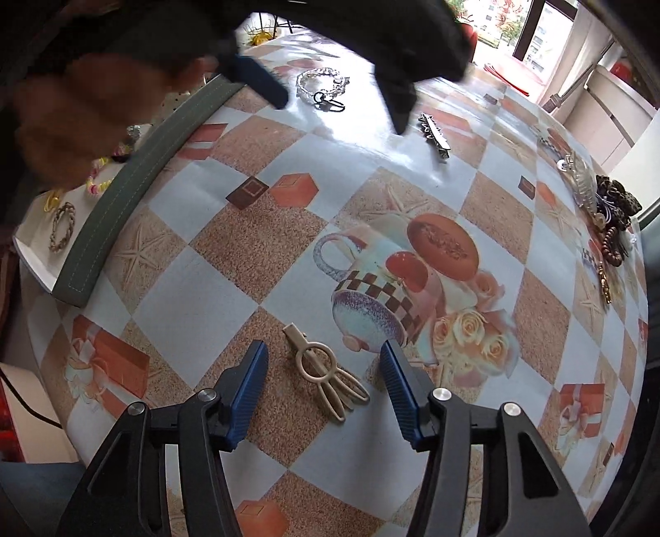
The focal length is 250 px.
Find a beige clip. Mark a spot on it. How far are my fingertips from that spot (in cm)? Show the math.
Where the fingertips would meet: pixel (325, 352), depth: about 12.9 cm
Beige clip: pixel (338, 396), depth: about 11.7 cm
Ahead = object depth - fingertip depth = 11.7 - 12.9 = -1.2 cm
Right of the fingertips: about 0.6 cm
Down from the fingertips: about 2.0 cm
Distance = sqrt(ahead^2 + right^2 + down^2) = sqrt((-1.2)^2 + 0.6^2 + 2.0^2) = 2.4 cm
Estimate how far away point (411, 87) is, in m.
0.080
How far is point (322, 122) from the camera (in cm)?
19.0
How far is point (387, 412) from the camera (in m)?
0.115
